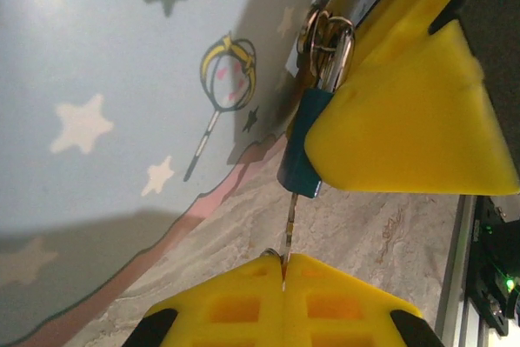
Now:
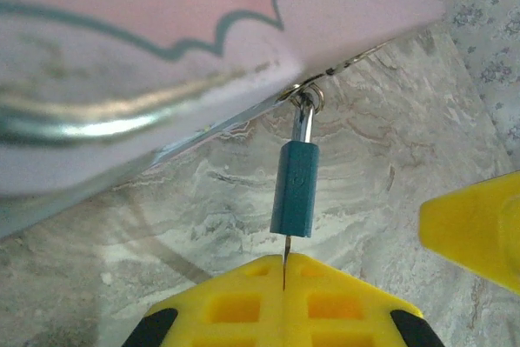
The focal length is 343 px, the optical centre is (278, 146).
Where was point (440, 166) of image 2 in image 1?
hidden
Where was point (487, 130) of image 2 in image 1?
hidden
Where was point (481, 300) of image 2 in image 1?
[395, 235]
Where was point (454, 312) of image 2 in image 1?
[360, 253]
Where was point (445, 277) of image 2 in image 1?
[352, 225]
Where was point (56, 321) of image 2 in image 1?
out of view
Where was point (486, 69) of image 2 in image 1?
hidden
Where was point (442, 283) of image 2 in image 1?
[347, 232]
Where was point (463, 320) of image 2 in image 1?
[371, 257]
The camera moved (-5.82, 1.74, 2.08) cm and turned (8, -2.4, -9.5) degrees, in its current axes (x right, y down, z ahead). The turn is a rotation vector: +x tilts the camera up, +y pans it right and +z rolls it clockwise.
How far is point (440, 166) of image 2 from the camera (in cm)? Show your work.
In image 1: hidden, so can't triangulate
Depth by eye ≈ 29.8 cm
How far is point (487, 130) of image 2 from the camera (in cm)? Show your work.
In image 1: hidden, so can't triangulate
Depth by eye ≈ 51.4 cm
